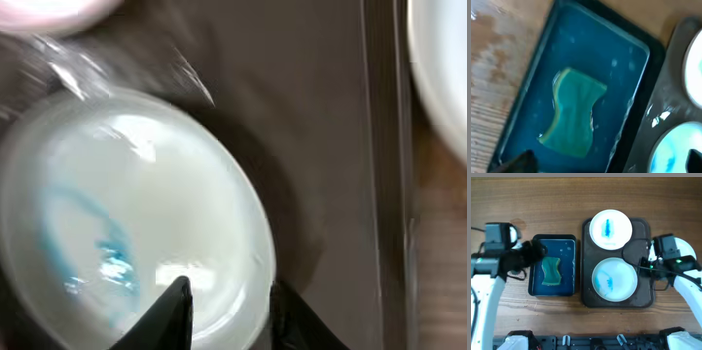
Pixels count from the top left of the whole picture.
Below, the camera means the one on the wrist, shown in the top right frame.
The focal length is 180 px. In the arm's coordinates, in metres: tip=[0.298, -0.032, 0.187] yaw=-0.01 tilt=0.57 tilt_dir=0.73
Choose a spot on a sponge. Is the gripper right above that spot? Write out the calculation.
Sponge: pixel (571, 119)
Going straight down, the gripper lands at: (560, 112)
Error right in the image ≈ 0.016 m
Error up in the image ≈ -0.013 m
Image right, in the arm's axes = (cos(yaw), sin(yaw)) = (cos(-0.01), sin(-0.01)) = (1.000, -0.010)
Image up, in the arm's axes = (-sin(yaw), cos(yaw)) = (0.010, 1.000)
Move = error right × image right + error up × image up = 0.016 × (1.000, -0.010) + (-0.013) × (0.010, 1.000) = (0.016, -0.013) m
Goal = tip + move = (0.298, -0.032) + (0.016, -0.013) = (0.314, -0.045) m
Distance to move = √(0.016² + (-0.013)²) = 0.021 m
Lined up (within 0.02 m)? 0.021 ≥ 0.02, so no
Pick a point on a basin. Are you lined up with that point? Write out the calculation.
Basin: pixel (620, 72)
Going straight down, the gripper lands at: (560, 112)
Error right in the image ≈ 0.103 m
Error up in the image ≈ 0.058 m
Image right, in the arm's axes = (cos(yaw), sin(yaw)) = (cos(-0.01), sin(-0.01)) = (1.000, -0.010)
Image up, in the arm's axes = (-sin(yaw), cos(yaw)) = (0.010, 1.000)
Move = error right × image right + error up × image up = 0.103 × (1.000, -0.010) + 0.058 × (0.010, 1.000) = (0.104, 0.057) m
Goal = tip + move = (0.298, -0.032) + (0.104, 0.057) = (0.402, 0.025) m
Distance to move = √(0.104² + 0.057²) = 0.119 m
Lined up (within 0.02 m)? 0.119 ≥ 0.02, so no
